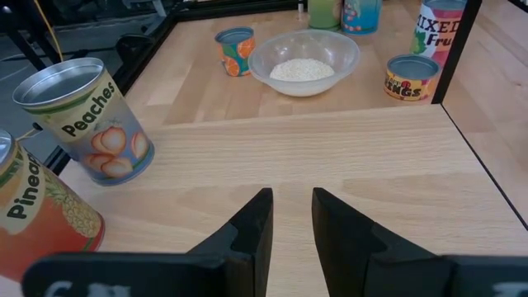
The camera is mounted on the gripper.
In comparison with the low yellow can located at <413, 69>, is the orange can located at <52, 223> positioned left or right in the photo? left
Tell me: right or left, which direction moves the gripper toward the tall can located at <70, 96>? left
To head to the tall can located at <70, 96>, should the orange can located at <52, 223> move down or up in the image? up
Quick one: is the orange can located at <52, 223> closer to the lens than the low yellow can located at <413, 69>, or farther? closer
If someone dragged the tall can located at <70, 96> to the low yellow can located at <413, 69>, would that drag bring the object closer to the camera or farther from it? farther
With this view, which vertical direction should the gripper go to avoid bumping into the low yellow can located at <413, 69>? down
